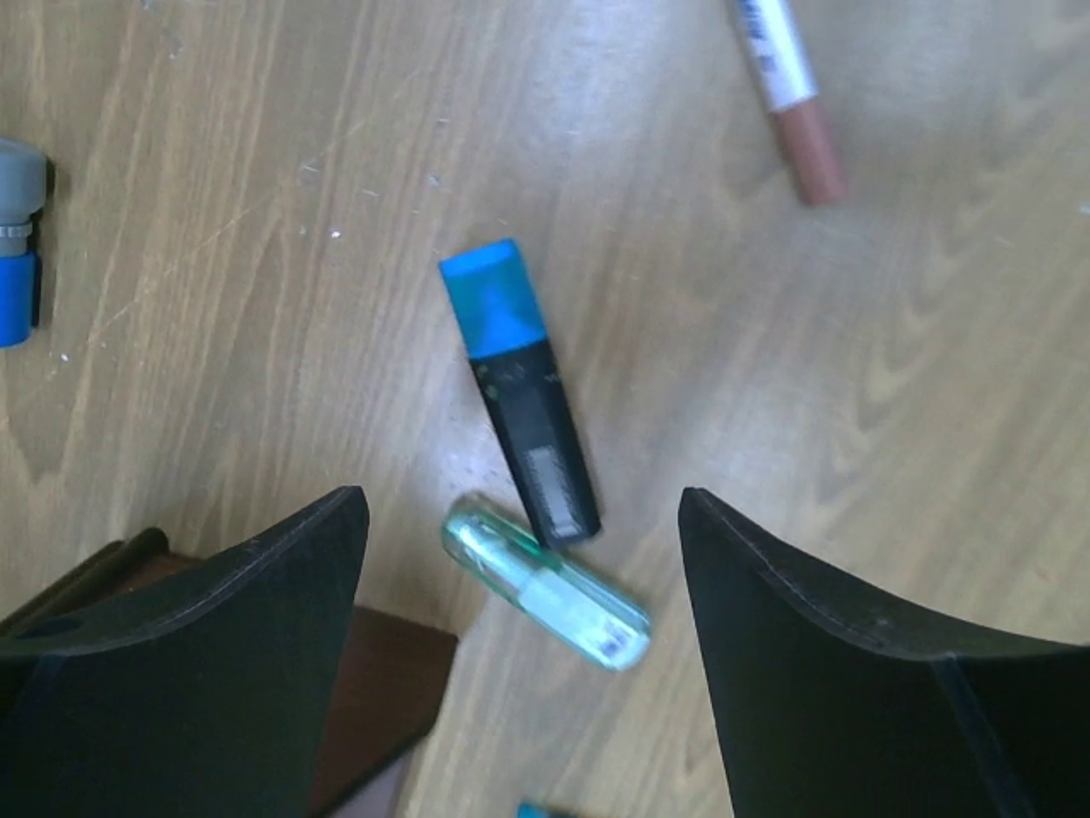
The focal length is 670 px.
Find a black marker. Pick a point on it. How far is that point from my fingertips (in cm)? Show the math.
Where the fingertips would meet: at (520, 501), depth ≈ 14.9 cm
Black marker: at (498, 314), depth ≈ 20.8 cm
Forward = object depth − fingertip depth = 20.8 − 14.9 = 5.9 cm
Right of the fingertips ≈ -1.0 cm
Down from the fingertips ≈ -5.1 cm
Distance = √(forward² + right² + down²) = √(5.9² + (-1.0)² + (-5.1)²) = 7.9 cm
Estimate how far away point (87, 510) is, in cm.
25.7
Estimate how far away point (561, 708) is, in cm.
26.7
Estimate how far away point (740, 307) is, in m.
0.218
